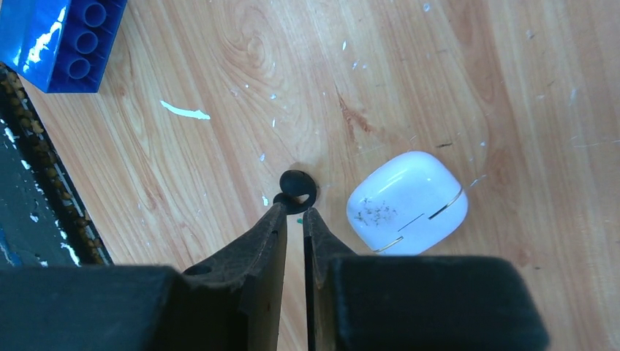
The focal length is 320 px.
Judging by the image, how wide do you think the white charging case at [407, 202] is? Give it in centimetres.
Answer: About 5.2 cm.
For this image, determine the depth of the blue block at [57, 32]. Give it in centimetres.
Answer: About 15.7 cm.
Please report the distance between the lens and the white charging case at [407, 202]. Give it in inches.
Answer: About 5.7 in.
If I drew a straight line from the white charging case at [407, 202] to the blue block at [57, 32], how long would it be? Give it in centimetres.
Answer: About 19.3 cm.
